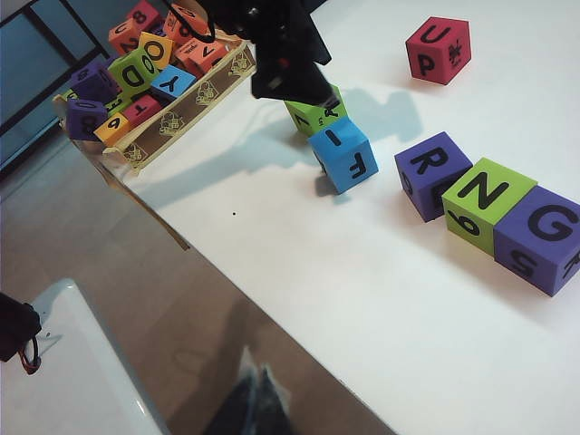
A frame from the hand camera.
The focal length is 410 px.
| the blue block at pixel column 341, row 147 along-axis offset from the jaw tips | 33.3cm |
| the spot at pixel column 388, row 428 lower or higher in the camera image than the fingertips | lower |
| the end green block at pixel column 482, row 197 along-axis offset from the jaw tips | 22.5cm |
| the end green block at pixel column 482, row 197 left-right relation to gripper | right |
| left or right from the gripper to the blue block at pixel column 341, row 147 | right |
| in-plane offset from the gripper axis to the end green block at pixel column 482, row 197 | 15.1cm right / 7.5cm down |
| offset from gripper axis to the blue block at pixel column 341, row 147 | 4.9cm right / 7.8cm down |
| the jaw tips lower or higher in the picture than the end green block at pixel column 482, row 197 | lower |
